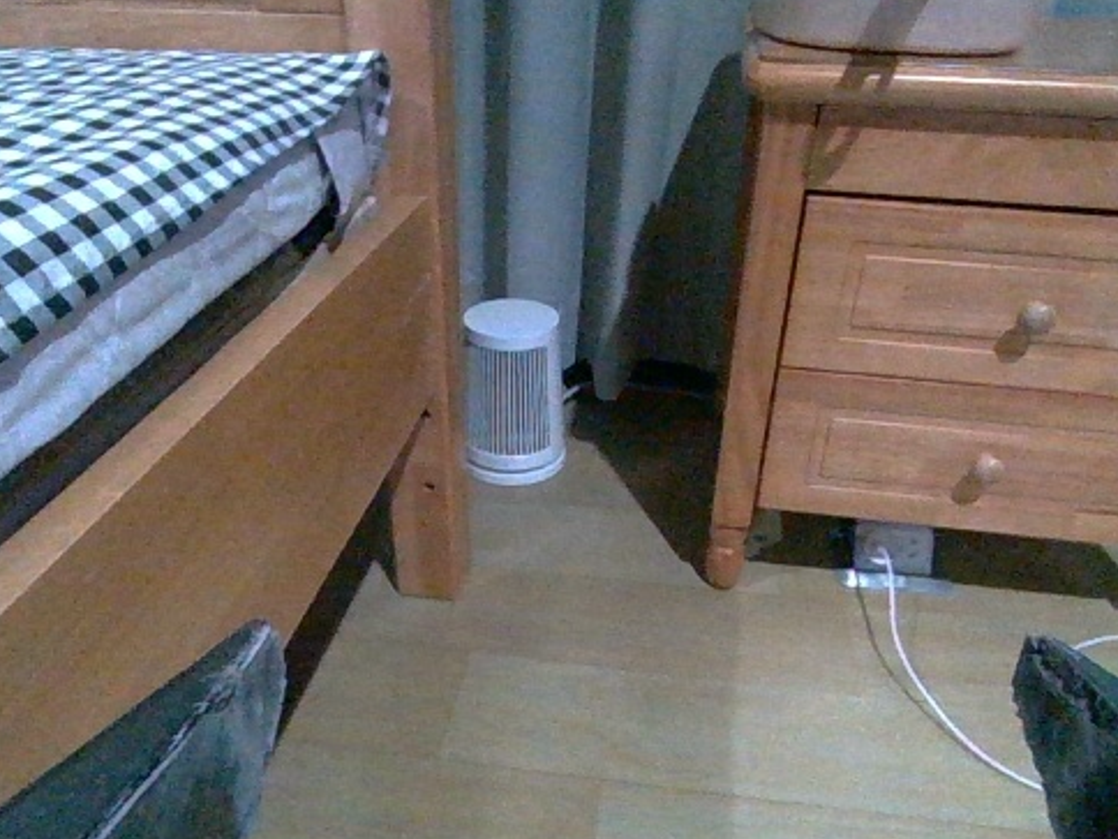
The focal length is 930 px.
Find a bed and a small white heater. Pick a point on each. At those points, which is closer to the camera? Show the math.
Bed: at (61, 179), depth ≈ 33.5 cm
Small white heater: at (513, 387), depth ≈ 98.6 cm
Compare the depths: 33.5 < 98.6
Closer to the camera: bed
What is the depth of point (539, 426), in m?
1.025
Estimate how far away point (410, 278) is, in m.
0.643
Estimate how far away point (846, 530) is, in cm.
100.1
